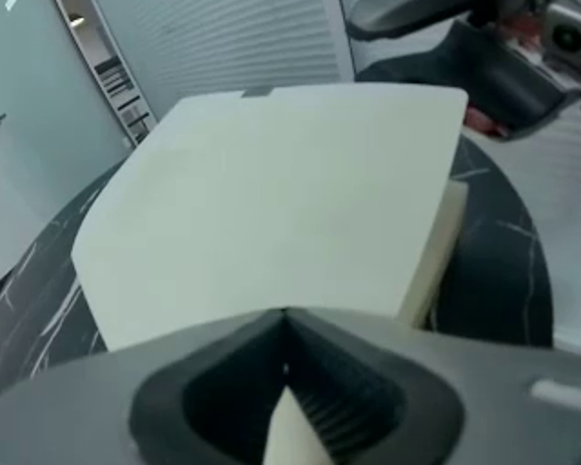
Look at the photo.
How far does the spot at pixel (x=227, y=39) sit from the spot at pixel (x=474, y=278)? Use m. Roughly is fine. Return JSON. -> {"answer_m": 0.72}
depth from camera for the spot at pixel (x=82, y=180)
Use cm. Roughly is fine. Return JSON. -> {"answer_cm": 167}
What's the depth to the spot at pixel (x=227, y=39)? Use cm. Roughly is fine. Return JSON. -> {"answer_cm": 58}
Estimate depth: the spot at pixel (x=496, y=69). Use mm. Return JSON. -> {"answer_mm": 117}
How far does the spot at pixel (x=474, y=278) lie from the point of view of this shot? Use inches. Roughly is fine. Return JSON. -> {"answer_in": 8}
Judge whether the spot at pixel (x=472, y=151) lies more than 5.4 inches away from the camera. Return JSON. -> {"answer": true}
